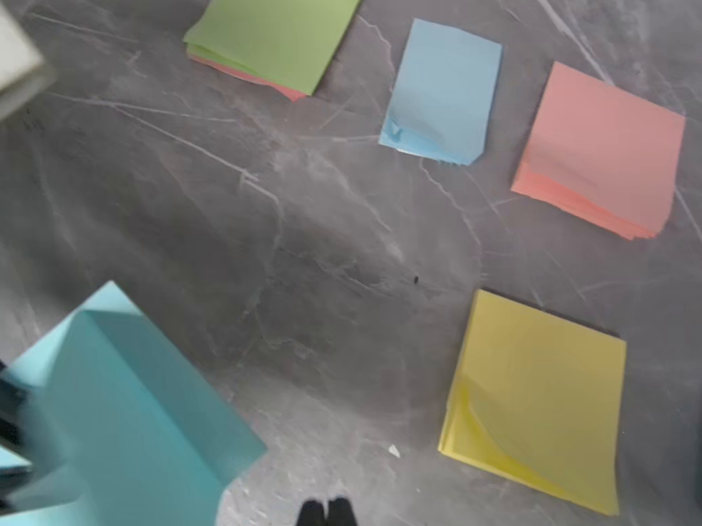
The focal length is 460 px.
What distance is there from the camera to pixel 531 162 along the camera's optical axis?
0.785 feet

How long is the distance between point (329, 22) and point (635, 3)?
17.5cm

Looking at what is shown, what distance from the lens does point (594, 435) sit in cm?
22.0

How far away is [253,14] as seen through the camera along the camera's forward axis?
24.6 cm

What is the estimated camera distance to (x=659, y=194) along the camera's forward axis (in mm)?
247

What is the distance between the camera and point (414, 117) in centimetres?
23.4

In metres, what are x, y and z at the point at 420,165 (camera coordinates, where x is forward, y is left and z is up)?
(0.248, -0.036, 0.048)

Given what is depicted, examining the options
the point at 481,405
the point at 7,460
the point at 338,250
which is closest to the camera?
the point at 7,460

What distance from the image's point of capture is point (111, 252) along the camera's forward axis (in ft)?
0.737

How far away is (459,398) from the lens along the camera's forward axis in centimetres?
21.5

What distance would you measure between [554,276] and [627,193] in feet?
0.174

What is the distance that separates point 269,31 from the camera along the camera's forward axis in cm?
24.3

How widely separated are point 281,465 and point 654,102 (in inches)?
10.52

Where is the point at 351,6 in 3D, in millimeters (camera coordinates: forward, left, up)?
(254, 1, 132)

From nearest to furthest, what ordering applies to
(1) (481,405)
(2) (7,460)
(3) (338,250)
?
(2) (7,460) → (1) (481,405) → (3) (338,250)

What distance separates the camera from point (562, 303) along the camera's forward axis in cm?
24.3

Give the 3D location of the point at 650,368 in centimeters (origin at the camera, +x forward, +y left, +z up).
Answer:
(24.2, -14.8, -4.9)

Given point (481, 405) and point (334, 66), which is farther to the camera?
point (334, 66)

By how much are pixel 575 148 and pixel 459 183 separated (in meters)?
0.063

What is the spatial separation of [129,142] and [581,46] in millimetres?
253

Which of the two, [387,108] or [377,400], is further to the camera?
[387,108]

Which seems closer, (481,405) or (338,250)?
(481,405)

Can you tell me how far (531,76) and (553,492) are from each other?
197 mm
